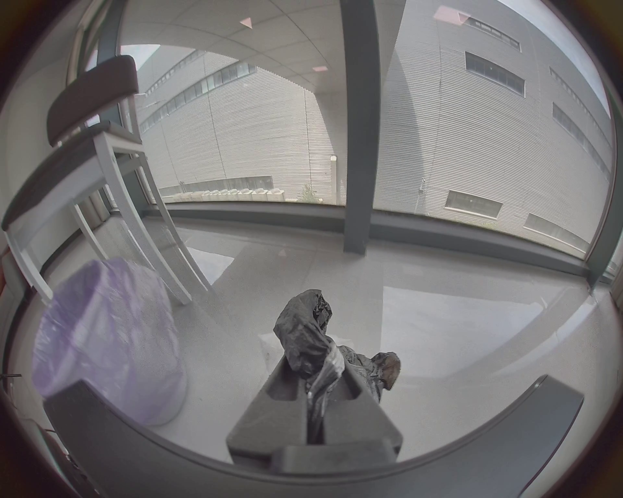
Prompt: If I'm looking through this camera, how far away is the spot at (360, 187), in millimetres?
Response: 325 mm

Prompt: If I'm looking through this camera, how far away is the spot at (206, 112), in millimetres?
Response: 447 mm

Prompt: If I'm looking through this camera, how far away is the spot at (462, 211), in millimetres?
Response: 377 mm

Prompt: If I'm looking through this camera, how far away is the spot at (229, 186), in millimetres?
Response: 627 mm

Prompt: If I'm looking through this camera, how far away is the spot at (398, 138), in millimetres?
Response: 341 mm

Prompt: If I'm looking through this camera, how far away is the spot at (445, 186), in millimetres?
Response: 364 mm

